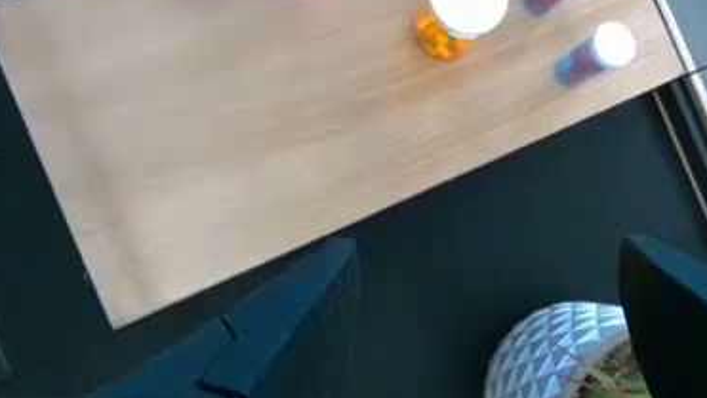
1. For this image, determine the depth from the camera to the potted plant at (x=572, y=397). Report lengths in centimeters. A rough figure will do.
roughly 31cm
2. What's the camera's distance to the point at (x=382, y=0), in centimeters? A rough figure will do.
roughly 40cm
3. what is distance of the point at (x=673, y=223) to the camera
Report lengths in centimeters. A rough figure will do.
roughly 45cm
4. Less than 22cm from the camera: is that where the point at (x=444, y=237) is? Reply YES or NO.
NO
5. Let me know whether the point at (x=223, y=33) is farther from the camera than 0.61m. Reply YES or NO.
NO
